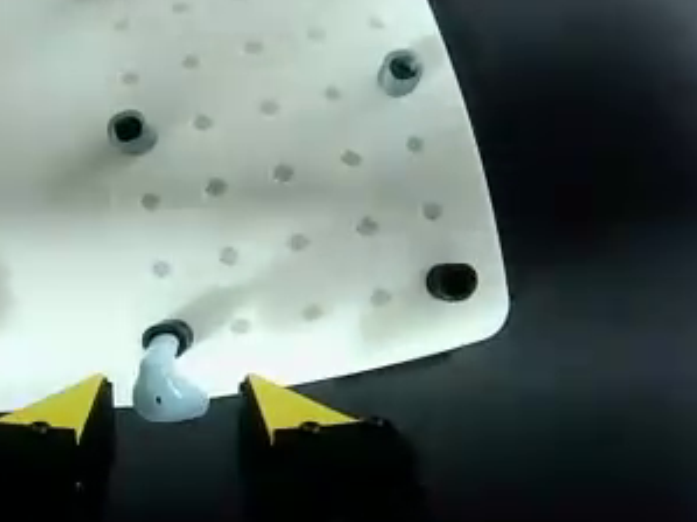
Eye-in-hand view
The camera sees the spot at pixel 362,339 at a depth of 14.2 centimetres.
Taking depth into account, the spot at pixel 460,385 and the spot at pixel 141,257 are 10.6 centimetres apart.
The direct distance between the spot at pixel 362,339 and the spot at pixel 12,89 works out to 13.9 centimetres.
Weighing the spot at pixel 602,346 against the spot at pixel 141,257 for camera distance, the nearer is the spot at pixel 141,257.
Judging by eye, the spot at pixel 12,89 is 12.8 centimetres from the camera.
The spot at pixel 511,110 has a depth from the camera of 15.4 centimetres.
